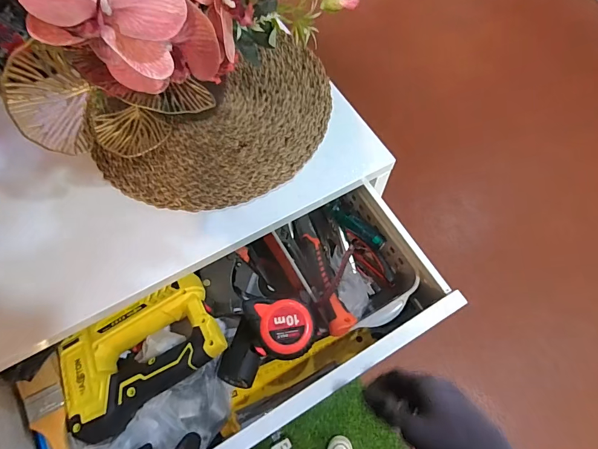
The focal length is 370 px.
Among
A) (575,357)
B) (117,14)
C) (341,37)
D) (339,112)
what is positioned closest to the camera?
(117,14)

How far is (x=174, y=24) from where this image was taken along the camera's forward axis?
269mm

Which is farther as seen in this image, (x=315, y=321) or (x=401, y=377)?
(x=315, y=321)

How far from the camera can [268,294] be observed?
54.3 centimetres

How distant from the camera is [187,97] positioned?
36.2cm

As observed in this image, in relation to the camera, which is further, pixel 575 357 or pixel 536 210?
pixel 536 210

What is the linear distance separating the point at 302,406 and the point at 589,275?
1.707 meters

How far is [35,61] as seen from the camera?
283 millimetres

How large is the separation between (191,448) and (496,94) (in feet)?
7.714

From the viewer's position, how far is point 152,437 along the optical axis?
17.64 inches

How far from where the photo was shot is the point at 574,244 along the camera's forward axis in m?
1.694

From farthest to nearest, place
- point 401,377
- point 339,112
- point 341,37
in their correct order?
1. point 341,37
2. point 339,112
3. point 401,377

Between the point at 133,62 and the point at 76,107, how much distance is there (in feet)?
0.272

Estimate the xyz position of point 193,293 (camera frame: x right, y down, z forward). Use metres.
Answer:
(-0.139, 0.091, 0.492)

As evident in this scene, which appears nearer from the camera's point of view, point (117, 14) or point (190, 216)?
point (117, 14)

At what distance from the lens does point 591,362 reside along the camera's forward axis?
58.98 inches

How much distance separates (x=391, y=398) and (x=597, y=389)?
164.9 centimetres

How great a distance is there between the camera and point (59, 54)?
11.47 inches

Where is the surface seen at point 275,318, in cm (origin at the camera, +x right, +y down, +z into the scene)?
(-3.0, 12.0, 47.5)

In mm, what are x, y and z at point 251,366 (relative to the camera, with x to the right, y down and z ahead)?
(-61, 182, 478)

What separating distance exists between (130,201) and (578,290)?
1.798m

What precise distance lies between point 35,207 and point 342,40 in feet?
6.547

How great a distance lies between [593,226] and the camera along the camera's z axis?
1722mm
